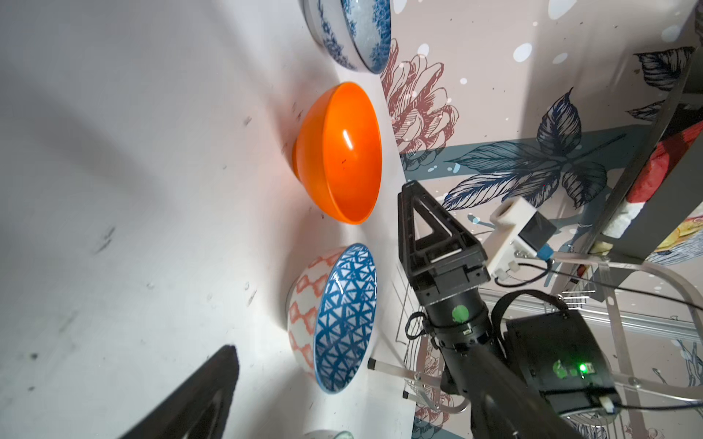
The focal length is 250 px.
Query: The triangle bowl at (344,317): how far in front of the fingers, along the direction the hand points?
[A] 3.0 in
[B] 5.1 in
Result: [B] 5.1 in
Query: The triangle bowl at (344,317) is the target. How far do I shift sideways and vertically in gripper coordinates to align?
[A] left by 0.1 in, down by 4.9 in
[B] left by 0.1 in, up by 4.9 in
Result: [A] left by 0.1 in, down by 4.9 in
